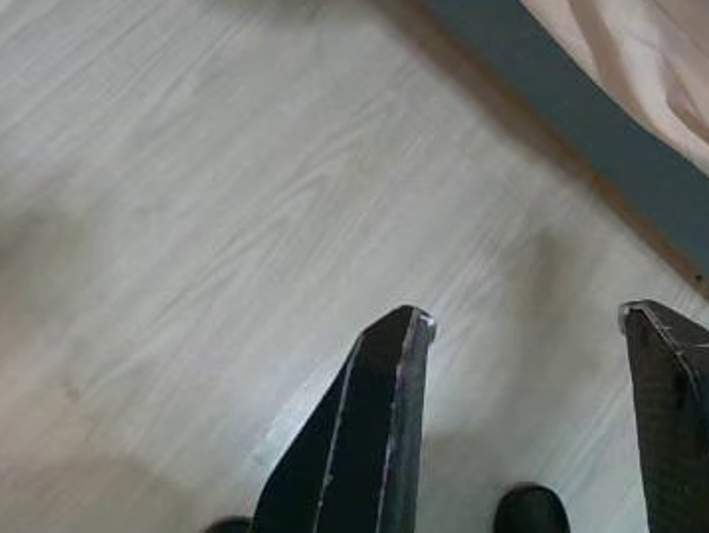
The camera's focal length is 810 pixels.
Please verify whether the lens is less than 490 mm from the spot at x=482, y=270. no
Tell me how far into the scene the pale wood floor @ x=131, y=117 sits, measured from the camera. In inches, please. It's roughly 27.7 in from the lens.
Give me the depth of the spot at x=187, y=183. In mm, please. Looks like 700 mm.
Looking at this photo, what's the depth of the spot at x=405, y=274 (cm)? It's about 71.4 cm away.
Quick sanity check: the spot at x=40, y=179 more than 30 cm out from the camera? yes
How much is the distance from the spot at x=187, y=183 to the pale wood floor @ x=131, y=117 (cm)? roughly 7.3 cm
